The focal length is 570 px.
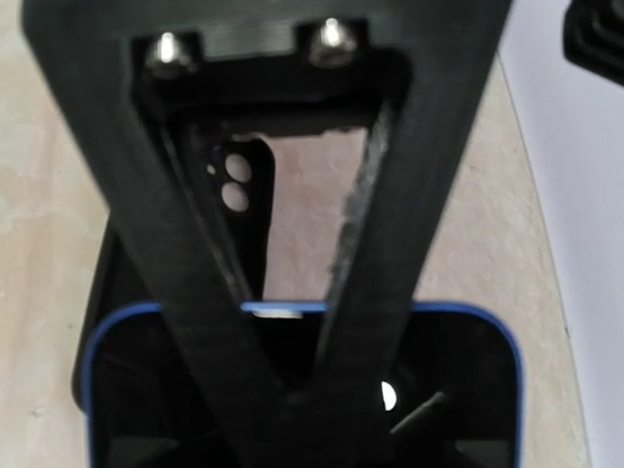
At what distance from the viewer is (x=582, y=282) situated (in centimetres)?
49.2

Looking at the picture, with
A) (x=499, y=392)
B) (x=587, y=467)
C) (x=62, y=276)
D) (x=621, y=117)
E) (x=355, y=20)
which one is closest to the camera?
(x=355, y=20)

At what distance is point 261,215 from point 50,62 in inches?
8.74

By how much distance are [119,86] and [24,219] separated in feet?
0.569

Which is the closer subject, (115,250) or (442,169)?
(442,169)

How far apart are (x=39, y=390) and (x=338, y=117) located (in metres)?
0.165

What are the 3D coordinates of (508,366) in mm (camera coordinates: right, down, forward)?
(32, 22, 91)

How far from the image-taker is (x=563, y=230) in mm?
513

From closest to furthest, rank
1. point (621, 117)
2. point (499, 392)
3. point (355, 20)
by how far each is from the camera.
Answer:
point (355, 20)
point (499, 392)
point (621, 117)

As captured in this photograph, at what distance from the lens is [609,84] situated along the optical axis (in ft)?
1.609

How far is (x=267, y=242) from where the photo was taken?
0.286 meters

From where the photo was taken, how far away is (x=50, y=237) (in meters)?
0.219

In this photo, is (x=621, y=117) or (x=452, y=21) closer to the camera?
(x=452, y=21)

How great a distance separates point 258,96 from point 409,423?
5.7 cm

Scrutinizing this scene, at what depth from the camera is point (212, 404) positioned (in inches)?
3.08

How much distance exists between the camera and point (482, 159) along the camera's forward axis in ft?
1.485

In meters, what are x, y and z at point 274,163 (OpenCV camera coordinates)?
(-0.020, -0.037, 0.299)

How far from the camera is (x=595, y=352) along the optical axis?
47.2 cm

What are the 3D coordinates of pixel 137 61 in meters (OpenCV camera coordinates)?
(-0.022, -0.022, 0.068)

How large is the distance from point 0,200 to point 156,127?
0.561 ft

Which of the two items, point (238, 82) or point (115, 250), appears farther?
point (115, 250)

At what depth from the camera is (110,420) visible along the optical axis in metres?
0.091

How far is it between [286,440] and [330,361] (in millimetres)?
14
